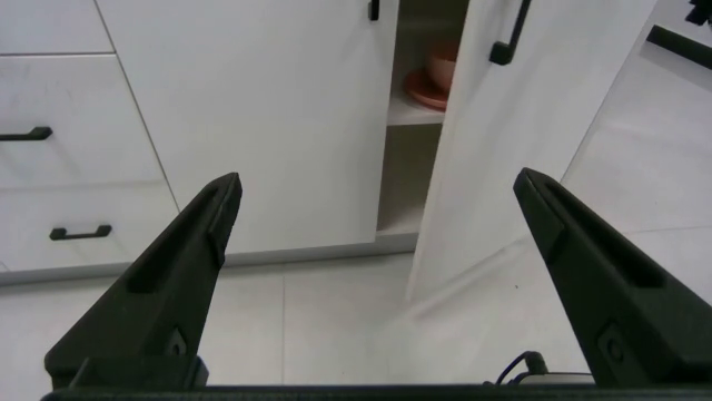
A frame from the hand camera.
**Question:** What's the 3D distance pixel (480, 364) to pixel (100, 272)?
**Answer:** approx. 86.7 cm

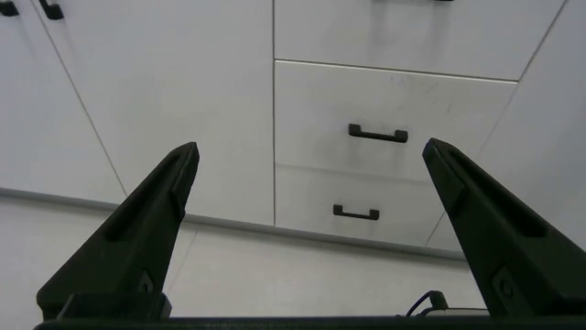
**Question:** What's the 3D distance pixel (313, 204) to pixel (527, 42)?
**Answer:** approx. 46.3 cm

